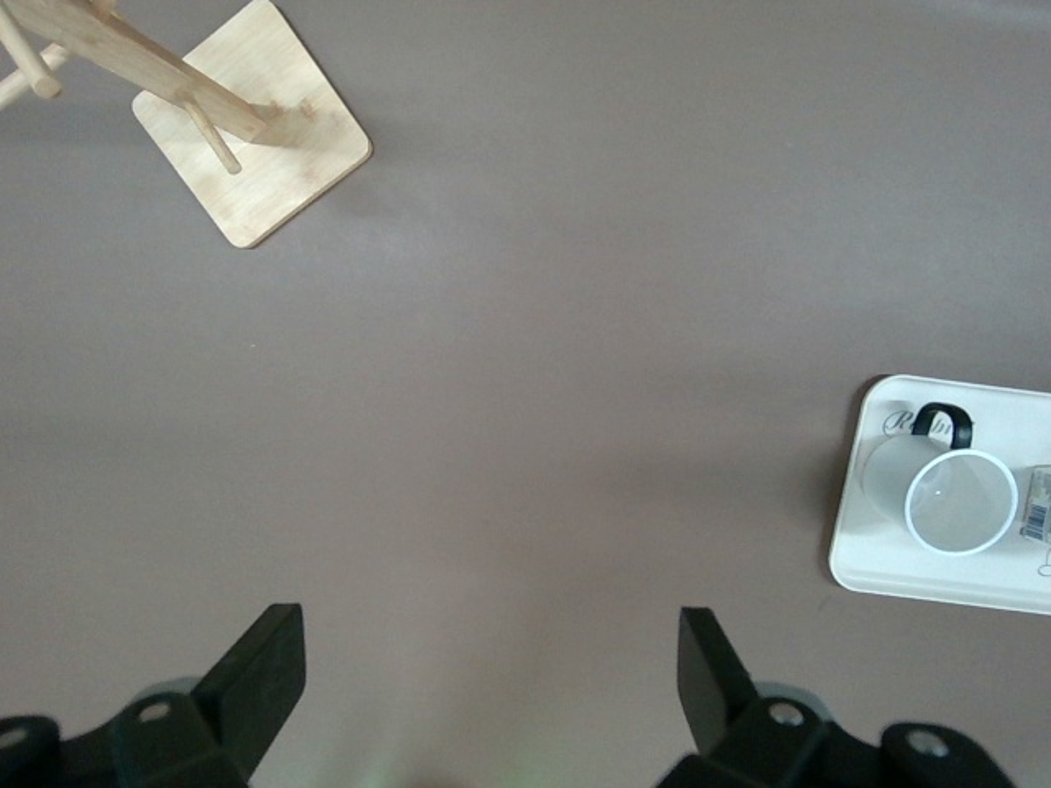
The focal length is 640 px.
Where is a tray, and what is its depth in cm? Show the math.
Location: (874, 557)
Edge pixels: (937, 599), (964, 383)
Apparent size = √((964 - 937)² + (599 - 383)²) = 218 px
Actual size ≈ 22.2 cm
Distance from the camera = focal length × actual size / apparent size = 640 × 22.2 / 218 = 65.2 cm
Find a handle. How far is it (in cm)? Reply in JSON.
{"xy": [961, 422], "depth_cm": 59.9}
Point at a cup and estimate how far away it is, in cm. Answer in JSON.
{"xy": [950, 493], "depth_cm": 61.8}
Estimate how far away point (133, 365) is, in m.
0.620
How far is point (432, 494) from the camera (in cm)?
63.6
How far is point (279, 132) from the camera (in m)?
0.577
